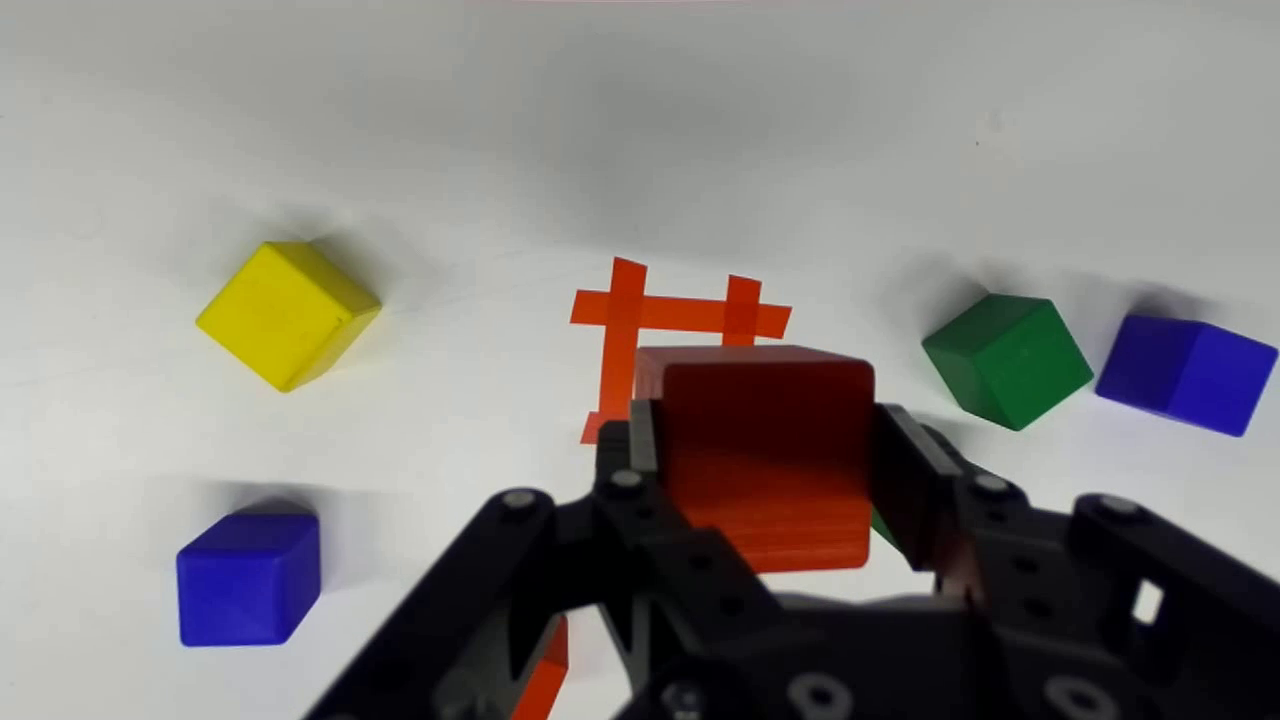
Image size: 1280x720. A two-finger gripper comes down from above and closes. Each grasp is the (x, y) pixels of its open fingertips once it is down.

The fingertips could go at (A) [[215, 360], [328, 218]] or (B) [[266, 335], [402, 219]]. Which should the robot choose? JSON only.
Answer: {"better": "A", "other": "finger_hits_object"}

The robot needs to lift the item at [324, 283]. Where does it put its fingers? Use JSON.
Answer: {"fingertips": [[291, 222], [326, 398]]}

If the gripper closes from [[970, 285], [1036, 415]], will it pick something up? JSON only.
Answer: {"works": true}

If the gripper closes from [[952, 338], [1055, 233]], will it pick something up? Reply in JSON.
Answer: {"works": false, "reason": "finger_hits_object"}

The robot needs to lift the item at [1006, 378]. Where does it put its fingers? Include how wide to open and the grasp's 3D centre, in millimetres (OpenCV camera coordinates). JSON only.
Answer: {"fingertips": [[932, 391], [1038, 292]], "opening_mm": 77, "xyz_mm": [191, -9, 368]}

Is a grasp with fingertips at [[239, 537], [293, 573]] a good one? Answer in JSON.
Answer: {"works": false, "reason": "too_narrow"}

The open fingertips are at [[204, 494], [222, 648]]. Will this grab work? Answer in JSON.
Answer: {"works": true}

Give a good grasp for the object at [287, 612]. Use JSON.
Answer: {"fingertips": [[254, 487], [262, 656]]}

